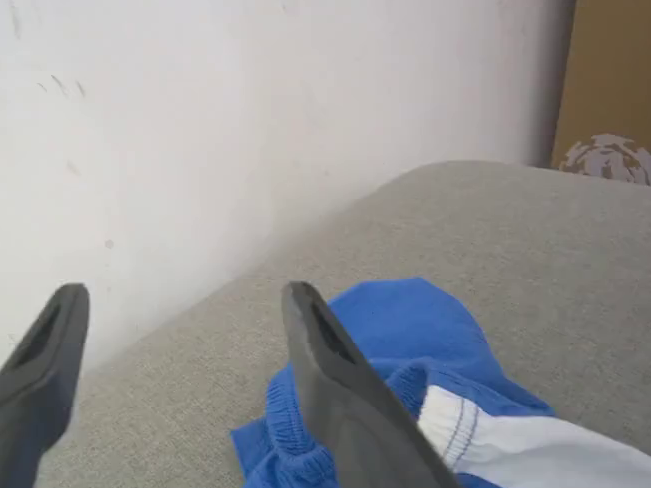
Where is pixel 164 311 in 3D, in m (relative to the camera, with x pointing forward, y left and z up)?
(0.548, 0.184, -0.079)

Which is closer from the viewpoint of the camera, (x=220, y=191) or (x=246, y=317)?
(x=246, y=317)

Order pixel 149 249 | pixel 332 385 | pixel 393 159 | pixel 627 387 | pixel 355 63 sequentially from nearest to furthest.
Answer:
pixel 332 385, pixel 627 387, pixel 149 249, pixel 355 63, pixel 393 159

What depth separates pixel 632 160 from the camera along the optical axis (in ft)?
3.281

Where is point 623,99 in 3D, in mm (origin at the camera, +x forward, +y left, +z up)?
(968, -508, 253)

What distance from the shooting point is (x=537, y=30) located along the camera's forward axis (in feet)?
3.236

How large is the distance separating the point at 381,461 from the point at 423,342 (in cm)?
20.4

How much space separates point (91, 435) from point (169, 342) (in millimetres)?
104

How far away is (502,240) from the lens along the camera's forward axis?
46.7 cm

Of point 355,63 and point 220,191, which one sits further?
point 355,63

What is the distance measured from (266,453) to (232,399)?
0.072 m

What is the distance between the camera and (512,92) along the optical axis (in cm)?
98.7

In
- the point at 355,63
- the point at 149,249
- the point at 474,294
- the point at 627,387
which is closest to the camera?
the point at 627,387

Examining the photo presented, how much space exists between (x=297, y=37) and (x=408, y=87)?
0.239 meters

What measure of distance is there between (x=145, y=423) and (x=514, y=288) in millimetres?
284

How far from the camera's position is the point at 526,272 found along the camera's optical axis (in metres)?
0.420

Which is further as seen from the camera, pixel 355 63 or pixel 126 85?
pixel 355 63

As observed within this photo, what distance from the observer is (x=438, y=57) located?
78.7 cm

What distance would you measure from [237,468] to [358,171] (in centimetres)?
51.8

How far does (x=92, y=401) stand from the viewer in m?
0.352

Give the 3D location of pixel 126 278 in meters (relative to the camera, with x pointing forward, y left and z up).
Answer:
(0.497, 0.210, -0.038)

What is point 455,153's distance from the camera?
91.0cm

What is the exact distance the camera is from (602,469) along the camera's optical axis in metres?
0.182
